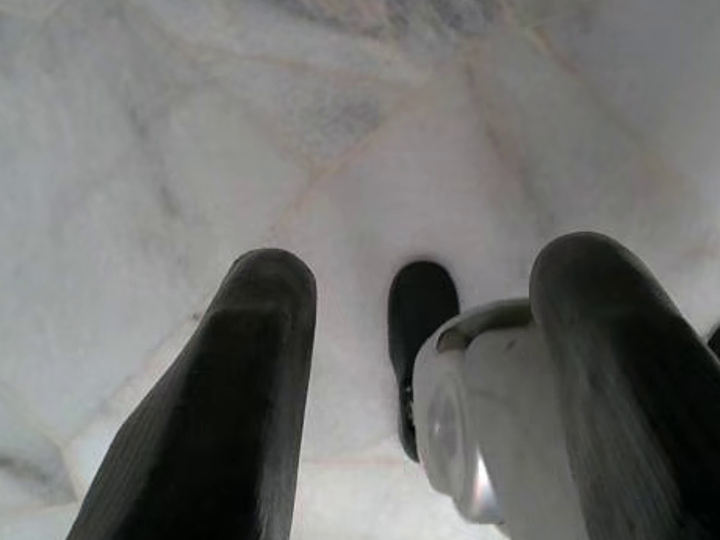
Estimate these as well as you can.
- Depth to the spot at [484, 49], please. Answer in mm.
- approx. 627 millimeters
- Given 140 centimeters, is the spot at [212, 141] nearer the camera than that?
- yes
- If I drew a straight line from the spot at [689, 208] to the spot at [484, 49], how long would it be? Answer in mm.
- approx. 263 millimeters
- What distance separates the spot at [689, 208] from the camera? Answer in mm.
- approx. 632 millimeters
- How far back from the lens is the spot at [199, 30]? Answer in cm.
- approx. 64.1 centimeters
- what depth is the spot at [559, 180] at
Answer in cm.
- approx. 62.1 centimeters
